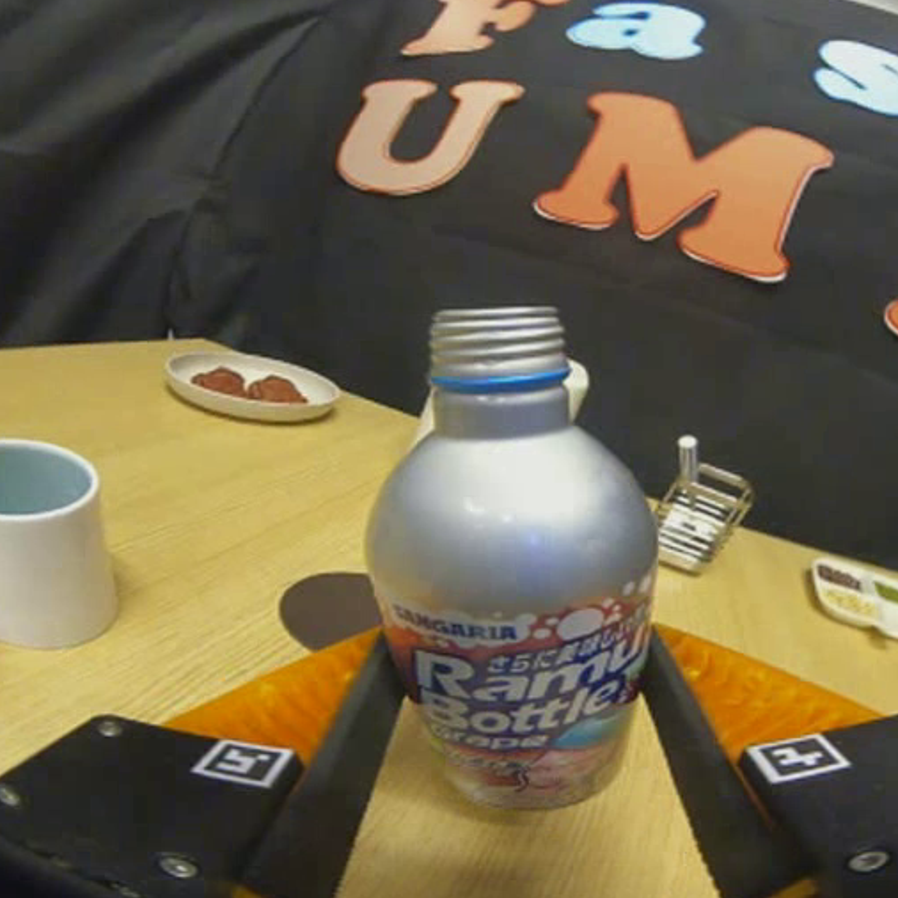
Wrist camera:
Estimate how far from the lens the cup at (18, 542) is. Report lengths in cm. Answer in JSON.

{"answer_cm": 14.1}

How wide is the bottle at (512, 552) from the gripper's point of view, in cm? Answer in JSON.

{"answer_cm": 5.8}

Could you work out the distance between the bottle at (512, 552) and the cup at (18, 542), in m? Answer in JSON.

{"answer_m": 0.171}

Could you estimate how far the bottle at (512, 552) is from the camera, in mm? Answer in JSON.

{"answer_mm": 101}

